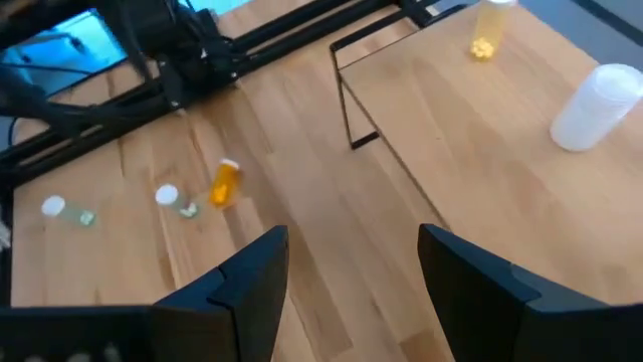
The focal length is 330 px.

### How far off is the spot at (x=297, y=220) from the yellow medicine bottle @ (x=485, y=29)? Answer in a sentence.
That's roughly 292 mm.

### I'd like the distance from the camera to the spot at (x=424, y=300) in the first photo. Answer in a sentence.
That's 360 mm.

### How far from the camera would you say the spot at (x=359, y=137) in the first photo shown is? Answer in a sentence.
It's 463 mm away.

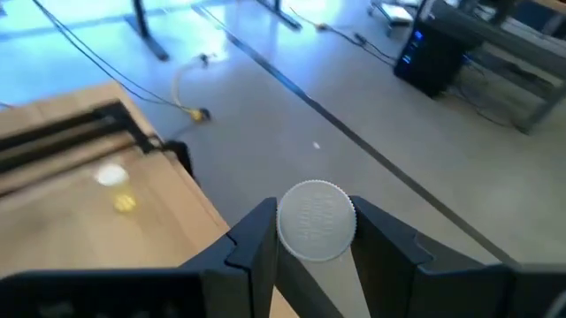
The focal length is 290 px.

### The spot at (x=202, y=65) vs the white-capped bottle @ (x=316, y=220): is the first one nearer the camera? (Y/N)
N

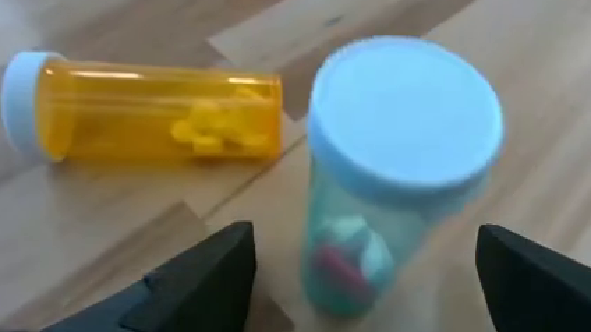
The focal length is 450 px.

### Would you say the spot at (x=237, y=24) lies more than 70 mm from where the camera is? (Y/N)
Y

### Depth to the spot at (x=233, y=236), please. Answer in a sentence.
The camera is 97 mm from the spot at (x=233, y=236).

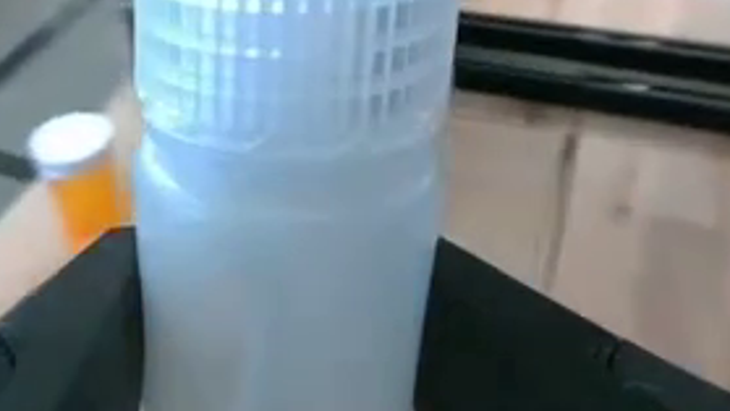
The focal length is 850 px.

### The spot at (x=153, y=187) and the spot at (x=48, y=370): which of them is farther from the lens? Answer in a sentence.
The spot at (x=153, y=187) lies farther out.

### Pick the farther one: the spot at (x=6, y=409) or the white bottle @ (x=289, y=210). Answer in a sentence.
I'd go with the white bottle @ (x=289, y=210).

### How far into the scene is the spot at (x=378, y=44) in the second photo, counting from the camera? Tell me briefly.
2975 mm, roughly.

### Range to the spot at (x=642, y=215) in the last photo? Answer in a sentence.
The depth is 533 mm.

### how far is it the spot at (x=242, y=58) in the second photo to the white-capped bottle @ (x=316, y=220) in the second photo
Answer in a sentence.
I'd say 2519 mm.

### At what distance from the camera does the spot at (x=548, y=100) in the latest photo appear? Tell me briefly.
615 mm, roughly.

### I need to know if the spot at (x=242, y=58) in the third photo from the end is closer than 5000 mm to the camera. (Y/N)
Y

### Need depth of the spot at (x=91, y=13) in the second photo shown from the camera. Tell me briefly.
Roughly 2464 mm.

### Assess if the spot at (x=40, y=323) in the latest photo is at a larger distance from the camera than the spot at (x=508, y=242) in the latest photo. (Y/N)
N

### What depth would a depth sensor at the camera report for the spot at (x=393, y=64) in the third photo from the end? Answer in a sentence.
It's 2767 mm away.

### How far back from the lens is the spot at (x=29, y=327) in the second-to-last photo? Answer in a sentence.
It's 103 mm away.

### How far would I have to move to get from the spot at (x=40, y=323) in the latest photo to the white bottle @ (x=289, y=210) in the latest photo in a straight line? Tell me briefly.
About 26 mm, straight-line.

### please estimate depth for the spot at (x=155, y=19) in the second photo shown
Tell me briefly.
Approximately 2584 mm.

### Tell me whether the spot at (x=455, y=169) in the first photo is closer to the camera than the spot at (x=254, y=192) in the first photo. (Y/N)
Y

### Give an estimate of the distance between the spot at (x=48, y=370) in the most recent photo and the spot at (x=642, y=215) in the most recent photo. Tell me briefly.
Just about 501 mm.

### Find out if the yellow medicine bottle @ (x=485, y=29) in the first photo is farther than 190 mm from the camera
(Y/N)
Y

